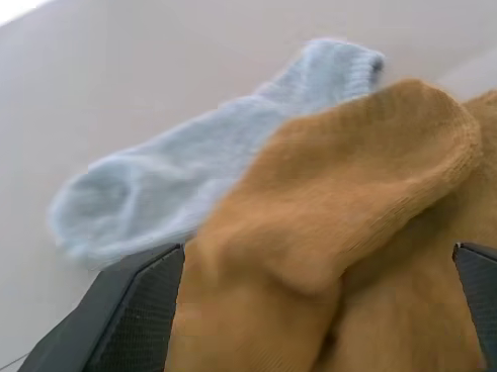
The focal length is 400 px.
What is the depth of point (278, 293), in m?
0.119
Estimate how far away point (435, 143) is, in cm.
14.2
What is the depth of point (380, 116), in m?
0.154
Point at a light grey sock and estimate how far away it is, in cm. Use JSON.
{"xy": [144, 197], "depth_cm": 21.0}
